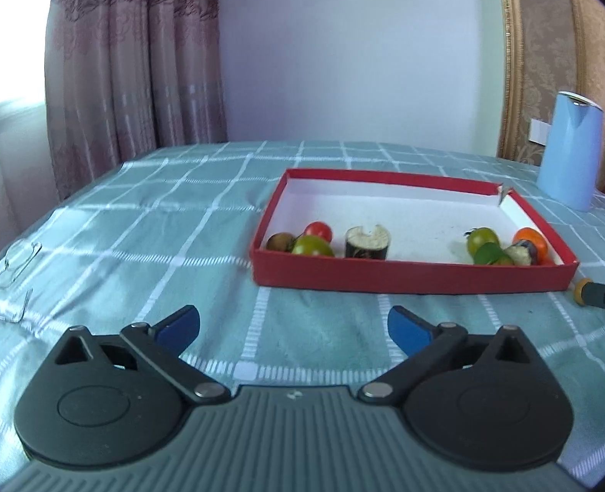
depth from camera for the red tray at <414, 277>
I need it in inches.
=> Its depth is about 7.8 in.
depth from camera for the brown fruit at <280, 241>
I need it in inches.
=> Its depth is about 9.1 in.
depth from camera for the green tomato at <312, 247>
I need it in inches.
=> Its depth is about 8.4 in.
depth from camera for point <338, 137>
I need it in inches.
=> Its depth is about 45.2 in.
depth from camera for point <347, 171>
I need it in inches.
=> Its depth is about 13.9 in.
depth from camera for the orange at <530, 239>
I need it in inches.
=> Its depth is about 8.6 in.
